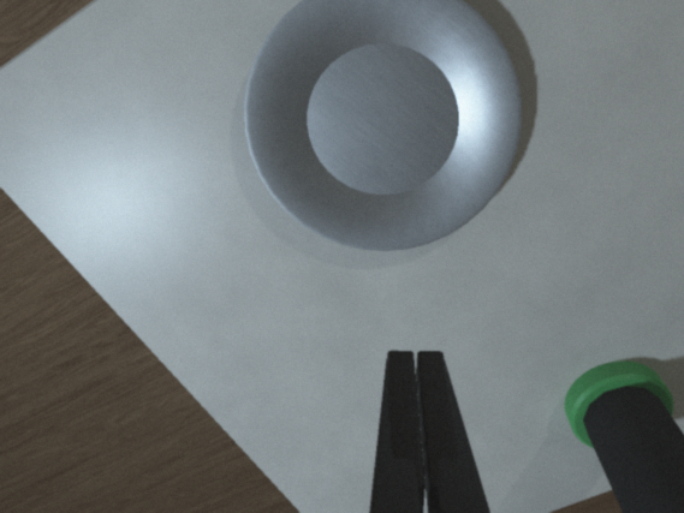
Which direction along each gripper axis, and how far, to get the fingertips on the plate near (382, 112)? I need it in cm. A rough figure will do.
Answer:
1 to the left; 2 up; 25 forward
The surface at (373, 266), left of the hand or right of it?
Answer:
left
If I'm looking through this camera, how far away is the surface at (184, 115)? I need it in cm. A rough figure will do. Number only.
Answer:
37
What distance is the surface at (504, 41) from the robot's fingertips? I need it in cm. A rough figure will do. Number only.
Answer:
27
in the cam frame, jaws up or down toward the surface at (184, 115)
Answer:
up
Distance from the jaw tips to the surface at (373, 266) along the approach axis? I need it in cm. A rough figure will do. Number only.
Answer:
26
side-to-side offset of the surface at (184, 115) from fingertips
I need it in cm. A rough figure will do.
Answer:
15 to the left
